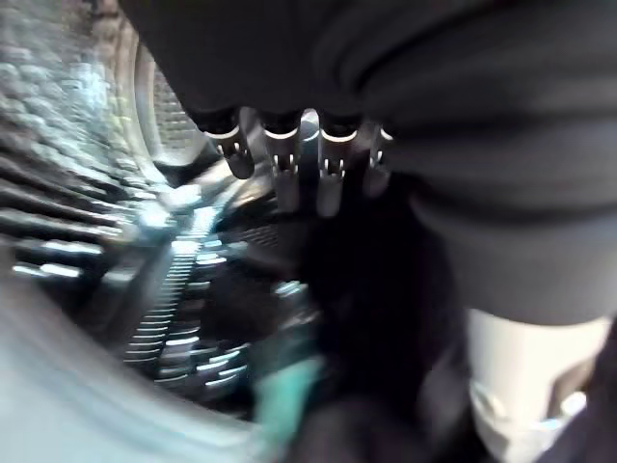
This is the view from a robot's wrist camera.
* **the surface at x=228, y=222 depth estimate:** 12.8 cm
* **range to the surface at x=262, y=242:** 12.2 cm
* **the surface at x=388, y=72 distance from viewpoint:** 5.6 cm
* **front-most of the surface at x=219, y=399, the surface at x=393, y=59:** the surface at x=393, y=59
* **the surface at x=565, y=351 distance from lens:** 6.7 cm
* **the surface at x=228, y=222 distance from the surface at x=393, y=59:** 9.2 cm
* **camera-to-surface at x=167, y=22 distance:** 6.0 cm
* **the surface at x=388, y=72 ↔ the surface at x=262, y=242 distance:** 8.0 cm
